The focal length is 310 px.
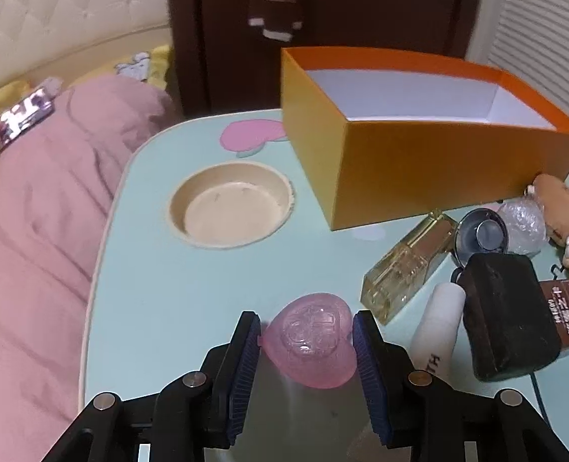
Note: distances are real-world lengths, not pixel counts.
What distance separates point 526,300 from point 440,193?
0.267ft

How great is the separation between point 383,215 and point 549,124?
21.1 cm

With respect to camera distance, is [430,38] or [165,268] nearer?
[165,268]

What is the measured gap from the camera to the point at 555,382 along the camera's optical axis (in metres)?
0.097

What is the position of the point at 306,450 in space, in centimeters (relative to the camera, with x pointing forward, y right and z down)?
(9.5, 0.7, 8.2)

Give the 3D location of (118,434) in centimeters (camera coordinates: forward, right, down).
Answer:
(5.4, -4.1, 4.7)

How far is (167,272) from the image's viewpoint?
152mm

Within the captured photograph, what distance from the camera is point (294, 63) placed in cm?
17.0

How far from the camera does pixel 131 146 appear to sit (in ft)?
1.360

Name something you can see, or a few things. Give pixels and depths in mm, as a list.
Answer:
- open orange cardboard box (412,161): 139 mm
- translucent pink heart-shaped plastic case (310,341): 109 mm
- pale green table (166,291): 145 mm

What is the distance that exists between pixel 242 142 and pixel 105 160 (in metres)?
0.259

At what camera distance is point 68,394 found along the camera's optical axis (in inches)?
7.06

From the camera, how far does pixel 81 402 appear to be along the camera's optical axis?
10.3 cm

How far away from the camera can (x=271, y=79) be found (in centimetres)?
71.2

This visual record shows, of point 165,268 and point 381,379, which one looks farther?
point 165,268

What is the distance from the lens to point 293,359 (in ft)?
0.359

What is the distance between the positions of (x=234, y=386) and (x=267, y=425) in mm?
45

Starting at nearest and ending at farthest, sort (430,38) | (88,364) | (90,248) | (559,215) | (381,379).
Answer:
(381,379)
(88,364)
(559,215)
(90,248)
(430,38)
